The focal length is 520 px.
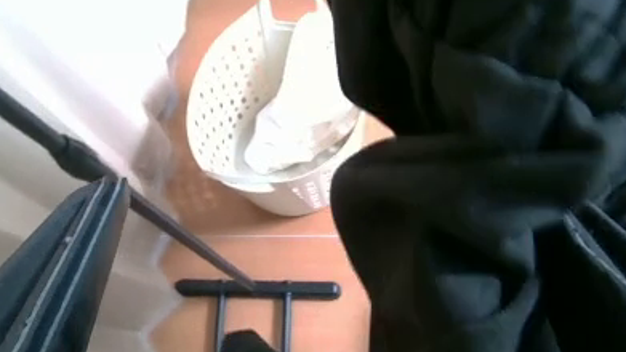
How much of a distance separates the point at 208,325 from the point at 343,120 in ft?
2.050

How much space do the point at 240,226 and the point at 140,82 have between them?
0.453m

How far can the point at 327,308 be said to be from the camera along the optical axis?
1.276 meters

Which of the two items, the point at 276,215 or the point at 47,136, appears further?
the point at 276,215

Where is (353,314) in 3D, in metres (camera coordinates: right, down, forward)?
(0.096, 0.340, 1.261)

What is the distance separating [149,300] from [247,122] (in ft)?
1.767

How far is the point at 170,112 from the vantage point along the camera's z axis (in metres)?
1.513

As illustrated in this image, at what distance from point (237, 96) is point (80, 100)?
427 mm

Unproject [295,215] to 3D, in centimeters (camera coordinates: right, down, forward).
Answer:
(-4.7, 10.6, 136.6)

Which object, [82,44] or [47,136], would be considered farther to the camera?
[82,44]

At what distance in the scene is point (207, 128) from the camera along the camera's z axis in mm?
1254

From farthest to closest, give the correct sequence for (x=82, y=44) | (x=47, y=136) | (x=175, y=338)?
1. (x=175, y=338)
2. (x=82, y=44)
3. (x=47, y=136)

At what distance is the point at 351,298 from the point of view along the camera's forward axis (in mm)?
1274

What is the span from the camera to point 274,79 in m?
1.387

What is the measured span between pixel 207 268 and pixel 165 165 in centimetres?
31.4

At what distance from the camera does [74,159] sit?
0.532 meters

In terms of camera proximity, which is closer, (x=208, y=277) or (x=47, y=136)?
(x=47, y=136)

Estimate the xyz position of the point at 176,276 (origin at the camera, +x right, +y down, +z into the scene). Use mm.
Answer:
(-366, 271, 1368)

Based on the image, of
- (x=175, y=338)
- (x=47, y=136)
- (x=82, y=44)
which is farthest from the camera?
(x=175, y=338)

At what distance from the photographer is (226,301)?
4.339 feet

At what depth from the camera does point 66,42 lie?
97.9 cm

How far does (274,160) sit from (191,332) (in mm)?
501

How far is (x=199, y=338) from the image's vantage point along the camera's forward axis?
1.303 metres
